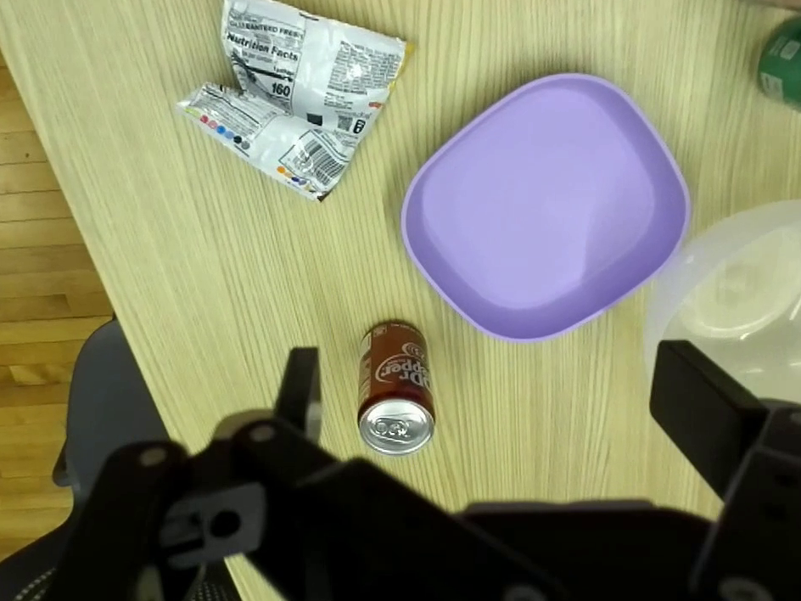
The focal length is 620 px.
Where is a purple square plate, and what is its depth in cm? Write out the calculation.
Location: (546, 209)
Edges: (439, 293), (653, 128)
Size in pixels = sqrt((653 - 439)^2 + (293 - 128)^2) = 270 px
Actual size ≈ 18.6 cm
Depth = focal length * actual size / size in pixels = 620 * 18.6 / 270 = 42.7 cm
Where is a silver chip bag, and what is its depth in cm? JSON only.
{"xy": [305, 93], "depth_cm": 40.5}
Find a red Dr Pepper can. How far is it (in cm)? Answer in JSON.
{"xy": [396, 387], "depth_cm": 44.2}
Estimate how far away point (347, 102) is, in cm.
41.5
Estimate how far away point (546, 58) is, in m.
0.42
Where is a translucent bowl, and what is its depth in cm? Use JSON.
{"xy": [781, 314], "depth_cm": 51.4}
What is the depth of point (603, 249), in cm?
48.4
